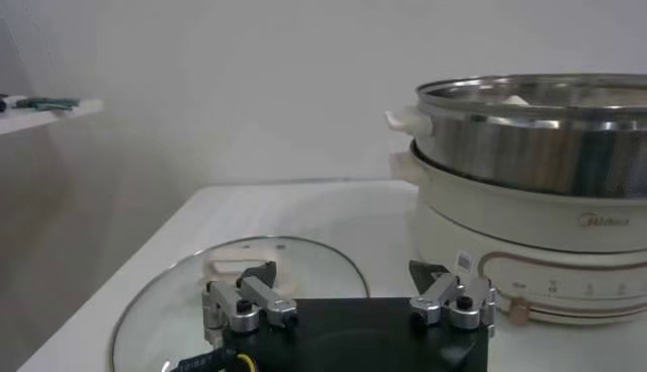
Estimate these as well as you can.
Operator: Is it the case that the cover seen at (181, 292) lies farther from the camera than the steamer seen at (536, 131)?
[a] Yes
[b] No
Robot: a
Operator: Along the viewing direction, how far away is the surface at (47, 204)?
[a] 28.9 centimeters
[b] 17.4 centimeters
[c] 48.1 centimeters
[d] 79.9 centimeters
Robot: d
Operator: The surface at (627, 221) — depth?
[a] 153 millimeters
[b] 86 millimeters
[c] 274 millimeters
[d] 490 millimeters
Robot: c
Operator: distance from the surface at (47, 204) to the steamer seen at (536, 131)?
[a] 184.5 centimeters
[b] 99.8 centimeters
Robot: b
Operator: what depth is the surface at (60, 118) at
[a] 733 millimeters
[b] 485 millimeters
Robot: b
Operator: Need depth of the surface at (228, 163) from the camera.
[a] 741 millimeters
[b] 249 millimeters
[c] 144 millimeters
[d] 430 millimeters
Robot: a
